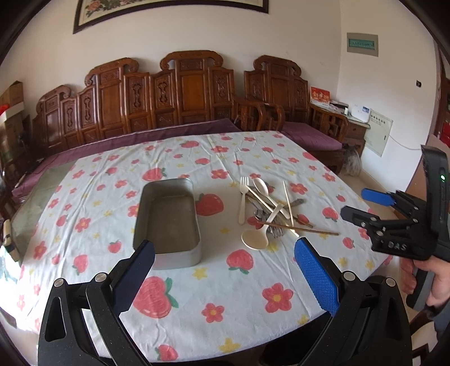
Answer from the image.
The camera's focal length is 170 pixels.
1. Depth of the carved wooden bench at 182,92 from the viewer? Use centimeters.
120.2 centimeters
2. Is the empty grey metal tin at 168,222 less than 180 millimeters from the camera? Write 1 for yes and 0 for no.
0
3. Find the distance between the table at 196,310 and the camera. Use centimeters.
22.6 centimeters
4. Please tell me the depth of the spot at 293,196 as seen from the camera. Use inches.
17.9 inches
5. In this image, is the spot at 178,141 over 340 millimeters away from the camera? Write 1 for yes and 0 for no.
1
